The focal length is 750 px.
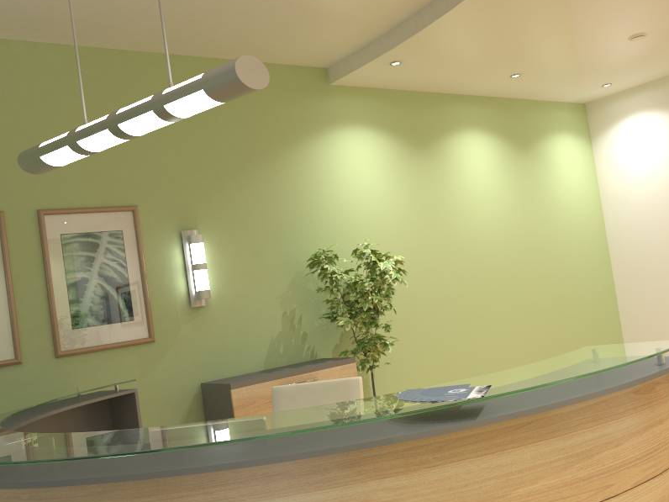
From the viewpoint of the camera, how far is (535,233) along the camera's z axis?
8.15 meters

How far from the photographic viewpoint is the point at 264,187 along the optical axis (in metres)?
6.14

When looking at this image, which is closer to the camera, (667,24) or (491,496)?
(491,496)

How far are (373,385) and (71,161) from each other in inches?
134

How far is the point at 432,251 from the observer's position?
7176 millimetres

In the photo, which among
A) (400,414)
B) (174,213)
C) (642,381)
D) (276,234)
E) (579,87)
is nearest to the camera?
(400,414)

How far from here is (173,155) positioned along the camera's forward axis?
5692mm

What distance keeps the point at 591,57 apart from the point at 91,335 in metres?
5.10

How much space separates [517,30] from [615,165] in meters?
3.50

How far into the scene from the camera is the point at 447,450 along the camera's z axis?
2.10m

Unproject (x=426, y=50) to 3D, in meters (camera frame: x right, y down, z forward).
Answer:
(0.76, -1.64, 6.11)

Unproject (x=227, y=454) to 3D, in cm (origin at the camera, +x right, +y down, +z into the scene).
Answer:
(-30, 57, 210)

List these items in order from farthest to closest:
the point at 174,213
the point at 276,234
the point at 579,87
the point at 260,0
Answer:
the point at 579,87
the point at 276,234
the point at 174,213
the point at 260,0

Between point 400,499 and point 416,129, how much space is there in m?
5.56

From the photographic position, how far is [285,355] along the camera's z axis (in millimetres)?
6041

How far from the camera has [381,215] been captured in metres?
6.85

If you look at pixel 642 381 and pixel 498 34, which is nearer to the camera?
pixel 642 381

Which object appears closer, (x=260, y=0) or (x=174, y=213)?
(x=260, y=0)

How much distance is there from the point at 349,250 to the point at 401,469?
4545mm

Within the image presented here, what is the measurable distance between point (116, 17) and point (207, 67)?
1091mm

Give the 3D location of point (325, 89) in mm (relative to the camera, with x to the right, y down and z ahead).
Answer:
(-78, -1438, 6658)

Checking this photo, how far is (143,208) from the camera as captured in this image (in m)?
5.49

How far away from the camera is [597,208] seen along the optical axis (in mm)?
8908
